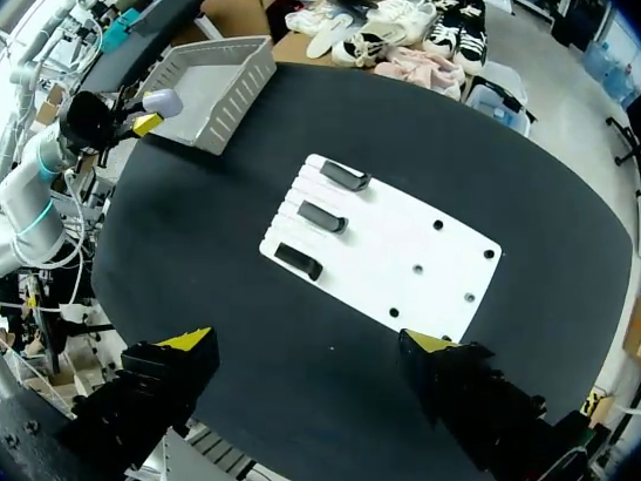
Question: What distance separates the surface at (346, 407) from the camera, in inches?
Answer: Looks like 11.5 in.

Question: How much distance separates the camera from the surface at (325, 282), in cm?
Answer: Estimated at 31.4 cm.

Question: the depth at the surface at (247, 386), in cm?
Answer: The camera is 32.8 cm from the surface at (247, 386).

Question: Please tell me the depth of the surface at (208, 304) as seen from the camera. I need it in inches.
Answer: 14.2 in, roughly.

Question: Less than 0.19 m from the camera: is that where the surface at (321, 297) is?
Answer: no

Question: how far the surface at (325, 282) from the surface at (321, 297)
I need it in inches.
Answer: My estimate is 0.9 in.

